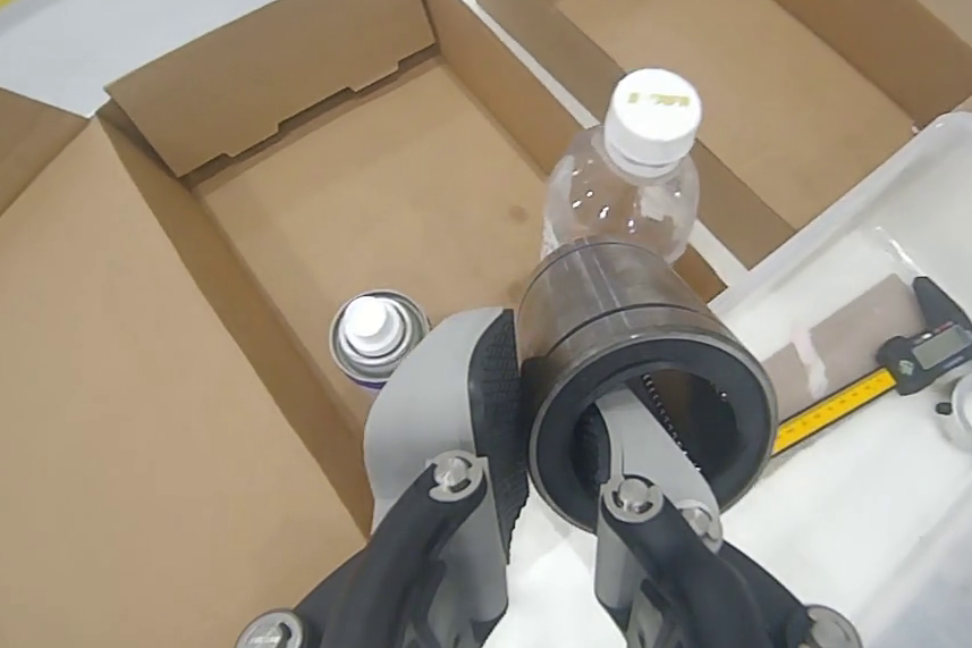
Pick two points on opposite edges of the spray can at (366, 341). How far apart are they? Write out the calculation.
True size ≈ 4.2 cm
Endpoints: (341, 371), (404, 296)
Apparent size = sqrt((404 - 341)^2 + (371 - 296)^2) = 98 px
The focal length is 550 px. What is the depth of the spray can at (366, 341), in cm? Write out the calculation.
Distance = focal length * true size / apparent size = 550 * 4.2 / 98 = 23.6 cm
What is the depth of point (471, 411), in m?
0.11
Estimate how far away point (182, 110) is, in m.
0.33
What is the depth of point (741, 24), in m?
0.43
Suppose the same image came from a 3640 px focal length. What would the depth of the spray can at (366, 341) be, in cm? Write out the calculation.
Distance = focal length * true size / apparent size = 3640 * 4.2 / 98 = 156.0 cm
